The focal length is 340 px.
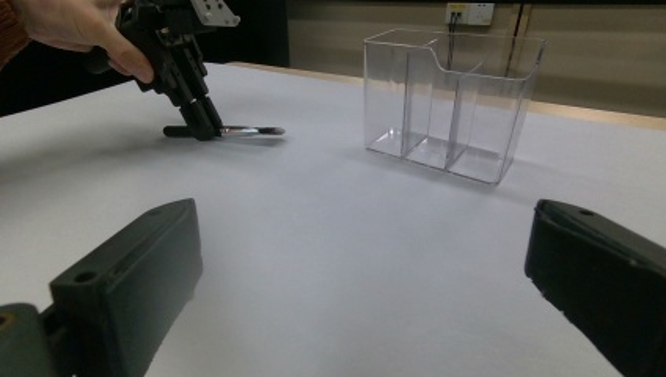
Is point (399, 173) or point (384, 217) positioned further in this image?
point (399, 173)

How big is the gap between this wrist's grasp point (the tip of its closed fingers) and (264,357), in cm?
10.1

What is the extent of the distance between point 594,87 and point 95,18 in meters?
1.516

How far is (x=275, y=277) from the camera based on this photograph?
208 mm

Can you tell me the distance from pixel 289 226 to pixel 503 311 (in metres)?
0.143

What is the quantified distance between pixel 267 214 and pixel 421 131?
144 millimetres

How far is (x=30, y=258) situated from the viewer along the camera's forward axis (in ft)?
0.764

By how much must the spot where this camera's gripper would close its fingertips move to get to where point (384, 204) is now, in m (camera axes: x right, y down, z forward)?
(0.031, 0.004, 0.149)

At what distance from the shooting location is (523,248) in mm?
215

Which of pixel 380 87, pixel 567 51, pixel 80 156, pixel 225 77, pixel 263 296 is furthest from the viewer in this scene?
pixel 567 51

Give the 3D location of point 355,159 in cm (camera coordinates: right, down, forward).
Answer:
(2.3, -2.8, 32.1)

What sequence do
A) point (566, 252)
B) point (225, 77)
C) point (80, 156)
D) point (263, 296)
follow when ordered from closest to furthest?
point (566, 252) < point (263, 296) < point (80, 156) < point (225, 77)

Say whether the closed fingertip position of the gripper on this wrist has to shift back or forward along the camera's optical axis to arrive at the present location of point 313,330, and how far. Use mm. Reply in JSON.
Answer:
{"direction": "forward", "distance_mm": 64}

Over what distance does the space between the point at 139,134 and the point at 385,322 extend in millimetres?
360

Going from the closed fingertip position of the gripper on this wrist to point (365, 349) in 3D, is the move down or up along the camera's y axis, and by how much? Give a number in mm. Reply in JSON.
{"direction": "down", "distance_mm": 71}

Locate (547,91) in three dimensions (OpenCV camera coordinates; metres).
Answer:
(0.842, -0.379, 1.321)

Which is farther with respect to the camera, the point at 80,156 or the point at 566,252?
the point at 80,156

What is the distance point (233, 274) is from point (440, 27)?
1.457m

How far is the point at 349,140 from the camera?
355mm

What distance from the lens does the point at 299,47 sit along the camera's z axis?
176.9 centimetres

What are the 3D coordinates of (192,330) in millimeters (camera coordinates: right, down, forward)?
(-74, 75, 180)

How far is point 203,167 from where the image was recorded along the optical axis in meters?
0.326

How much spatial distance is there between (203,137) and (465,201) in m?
0.268

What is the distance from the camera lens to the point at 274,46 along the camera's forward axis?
1.369 meters

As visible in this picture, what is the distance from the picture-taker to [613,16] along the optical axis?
3.664ft

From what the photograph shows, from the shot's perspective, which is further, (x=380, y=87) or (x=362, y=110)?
(x=362, y=110)

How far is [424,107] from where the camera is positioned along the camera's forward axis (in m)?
0.274
